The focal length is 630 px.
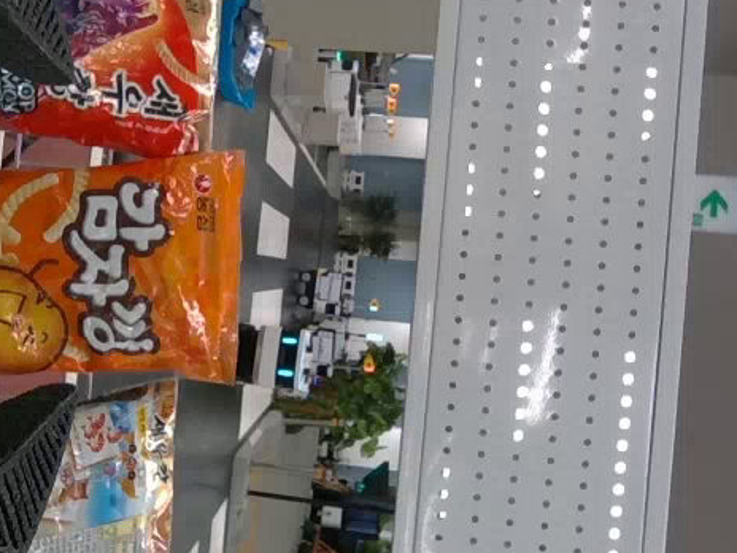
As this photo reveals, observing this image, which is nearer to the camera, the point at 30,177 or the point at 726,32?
the point at 30,177

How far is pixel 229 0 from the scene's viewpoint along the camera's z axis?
1537mm

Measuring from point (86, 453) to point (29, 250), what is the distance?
144 millimetres

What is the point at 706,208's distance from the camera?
7.844 feet

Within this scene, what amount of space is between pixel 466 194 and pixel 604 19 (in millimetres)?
163

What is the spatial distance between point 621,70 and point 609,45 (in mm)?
21

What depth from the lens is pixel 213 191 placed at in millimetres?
444

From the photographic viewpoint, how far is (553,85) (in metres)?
0.460

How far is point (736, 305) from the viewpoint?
2.350m

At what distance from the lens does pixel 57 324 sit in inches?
16.24

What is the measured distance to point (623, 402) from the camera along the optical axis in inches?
18.47

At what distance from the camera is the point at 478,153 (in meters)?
0.464

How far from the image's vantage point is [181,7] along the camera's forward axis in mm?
431

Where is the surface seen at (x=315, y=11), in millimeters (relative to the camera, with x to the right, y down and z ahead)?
(-182, -908, 2076)

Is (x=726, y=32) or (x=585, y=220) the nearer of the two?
(x=585, y=220)

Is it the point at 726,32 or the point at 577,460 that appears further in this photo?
the point at 726,32

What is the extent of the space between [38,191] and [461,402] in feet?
1.089

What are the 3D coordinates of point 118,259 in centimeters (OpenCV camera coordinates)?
(-17.0, -1.1, 41.5)

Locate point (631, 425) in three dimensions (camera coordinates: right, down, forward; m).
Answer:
(0.187, 0.106, 0.470)

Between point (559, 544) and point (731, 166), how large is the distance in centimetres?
230.2

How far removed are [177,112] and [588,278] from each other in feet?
1.050
